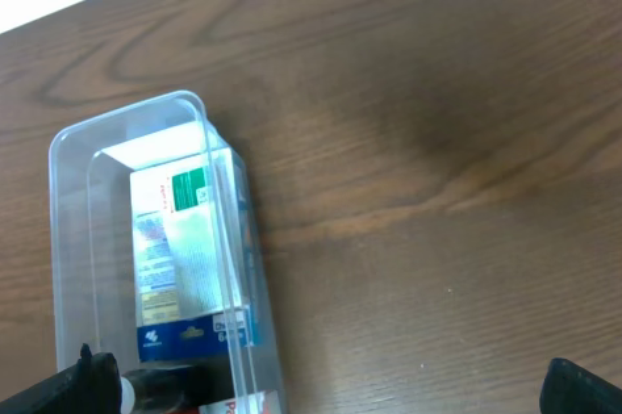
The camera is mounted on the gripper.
Give the lateral move that would center the gripper on the container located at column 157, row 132. Give it in cm. Use a full sentence. With respect to the gripper tips, the lateral displacement of the container is 14.2cm to the left.
in gripper frame, up/down to the container? Give it in cm. Use a full sentence. The up/down offset of the container from the tool axis, in the tool frame, is 0.4cm up.
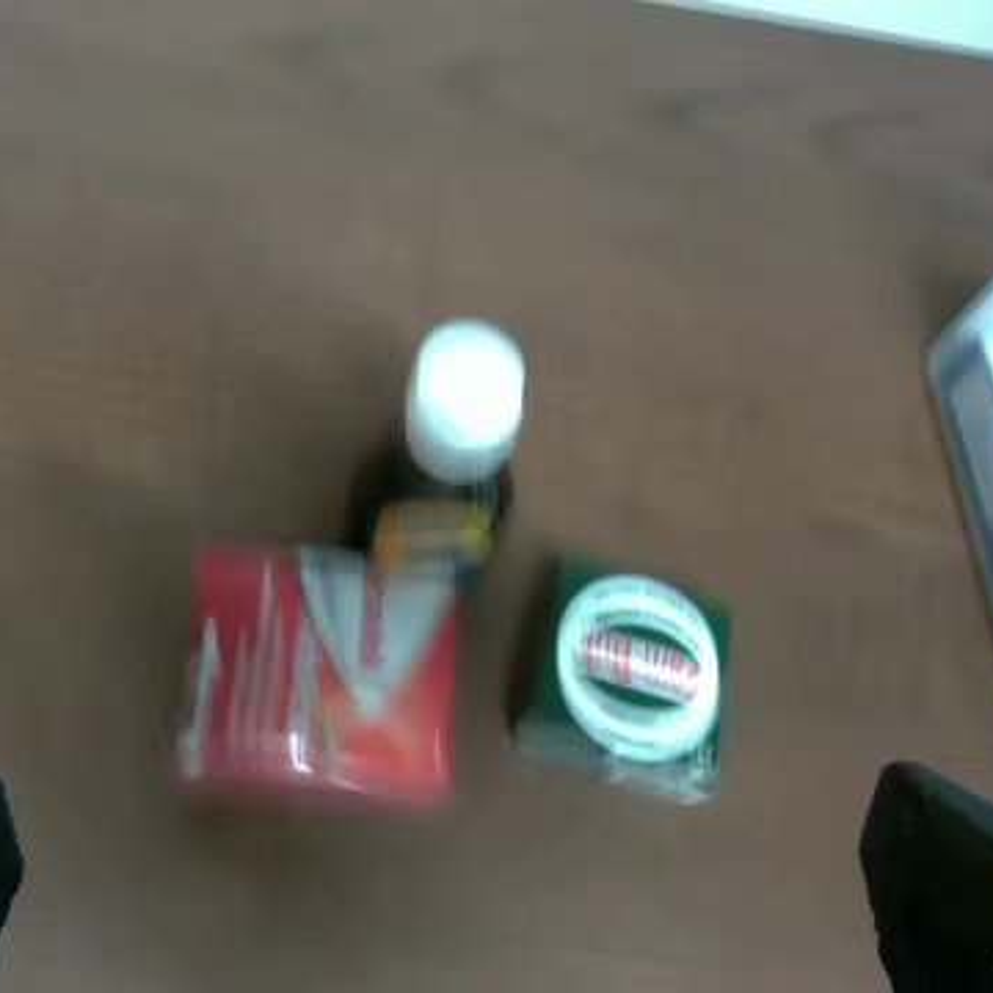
Give the lateral move that would center the gripper on the dark bottle. Give it in cm. Use a full sentence. With respect to the gripper tips, the lateral displacement of the dark bottle is 0.4cm to the right.
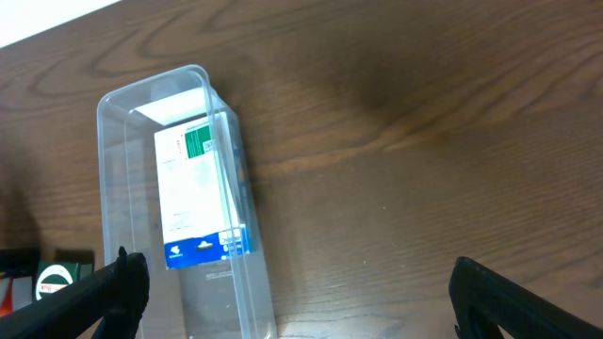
Give the lateral move that would center the gripper on the container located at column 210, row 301. Give it in cm. Use a full sentence. With respect to the gripper tips, the lateral displacement of the container is 10.6cm to the left.
